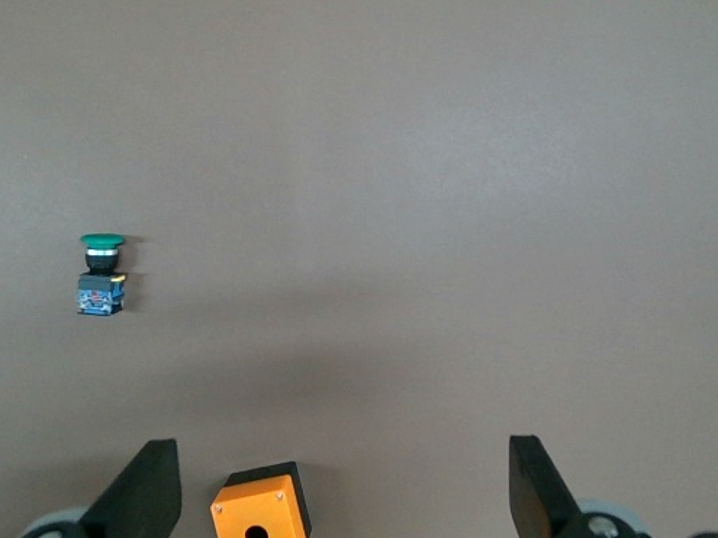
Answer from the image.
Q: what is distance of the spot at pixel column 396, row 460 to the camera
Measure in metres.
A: approx. 0.584 metres
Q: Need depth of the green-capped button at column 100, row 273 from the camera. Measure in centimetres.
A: approx. 56.5 centimetres
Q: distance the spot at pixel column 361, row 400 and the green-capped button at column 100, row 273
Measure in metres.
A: approx. 0.290 metres
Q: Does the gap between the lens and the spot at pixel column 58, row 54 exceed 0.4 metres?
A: yes
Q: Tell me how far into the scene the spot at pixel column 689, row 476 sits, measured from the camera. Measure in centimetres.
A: approx. 56.4 centimetres
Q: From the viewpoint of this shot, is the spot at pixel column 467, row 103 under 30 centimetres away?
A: no
